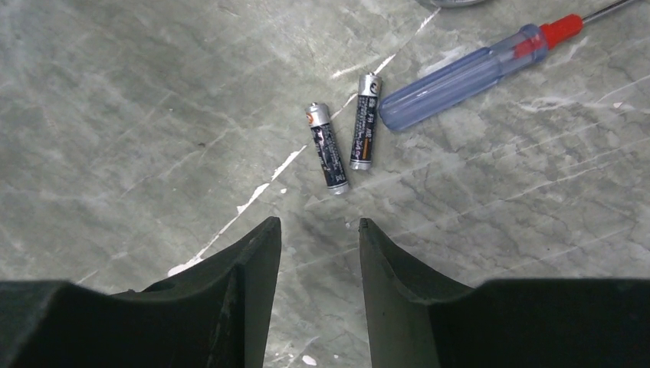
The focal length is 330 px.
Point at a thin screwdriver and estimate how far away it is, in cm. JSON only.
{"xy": [477, 72], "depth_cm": 13.6}
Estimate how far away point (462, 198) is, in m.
0.158
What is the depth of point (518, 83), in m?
0.146
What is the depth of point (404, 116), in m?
0.143
